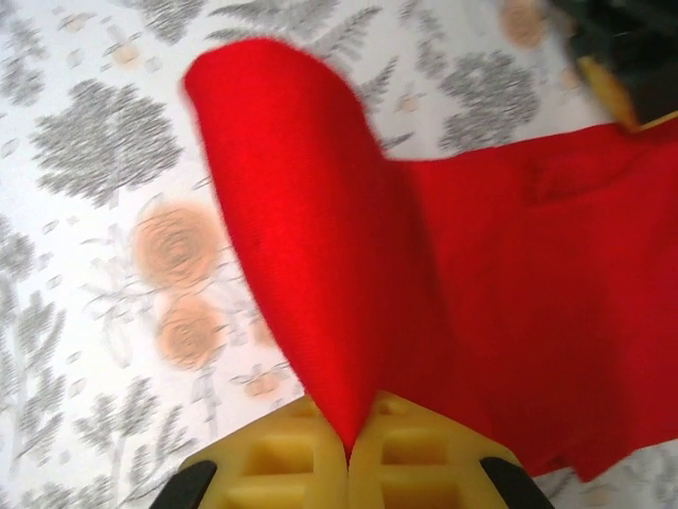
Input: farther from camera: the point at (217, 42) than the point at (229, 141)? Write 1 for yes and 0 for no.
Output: 1
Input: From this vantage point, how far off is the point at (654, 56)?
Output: approximately 187 millimeters
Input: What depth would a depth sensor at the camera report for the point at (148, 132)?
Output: approximately 196 millimeters
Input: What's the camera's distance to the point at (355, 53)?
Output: approximately 219 millimeters
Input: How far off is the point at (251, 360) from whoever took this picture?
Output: approximately 194 millimeters
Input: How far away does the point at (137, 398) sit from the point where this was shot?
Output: approximately 183 millimeters
